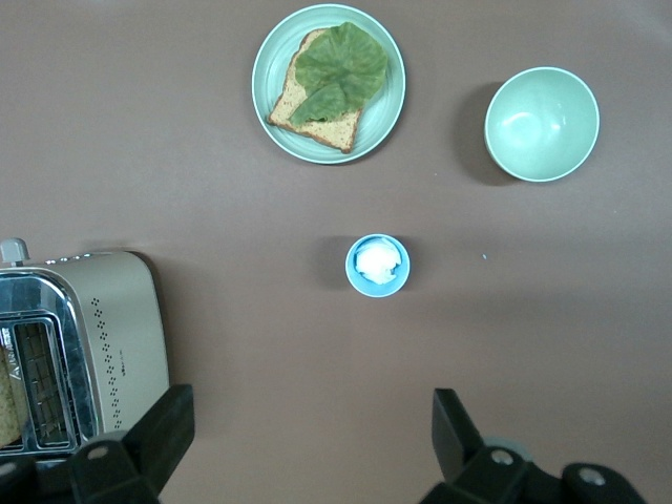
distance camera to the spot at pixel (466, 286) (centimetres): 56.9
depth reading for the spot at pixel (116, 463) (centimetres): 10.0
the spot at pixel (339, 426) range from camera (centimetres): 60.5
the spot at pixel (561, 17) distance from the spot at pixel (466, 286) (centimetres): 36.9
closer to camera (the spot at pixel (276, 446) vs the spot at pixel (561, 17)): spot at pixel (561, 17)
